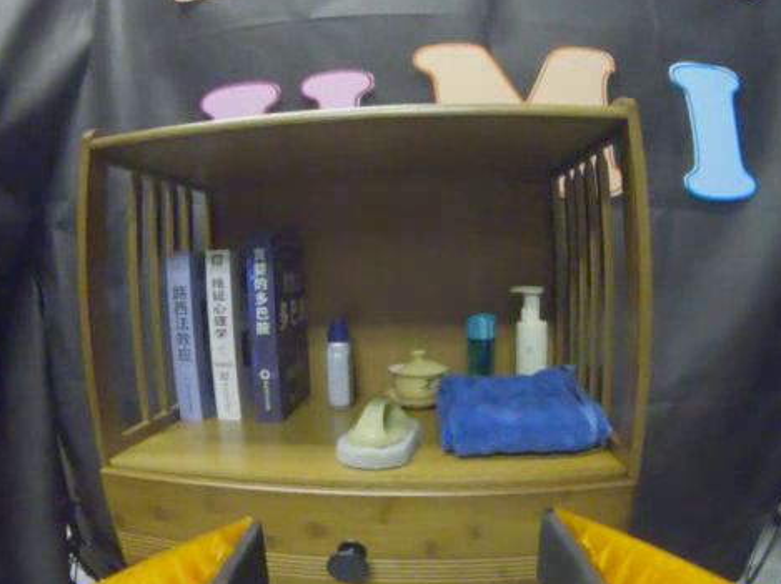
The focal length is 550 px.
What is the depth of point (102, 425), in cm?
50.0
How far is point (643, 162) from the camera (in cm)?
45.3
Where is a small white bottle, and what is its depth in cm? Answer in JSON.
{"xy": [532, 333], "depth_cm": 73.8}
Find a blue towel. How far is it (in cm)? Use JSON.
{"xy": [510, 416], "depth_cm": 54.0}
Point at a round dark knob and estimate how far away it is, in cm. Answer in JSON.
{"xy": [347, 566], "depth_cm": 44.6}
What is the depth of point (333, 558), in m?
0.448
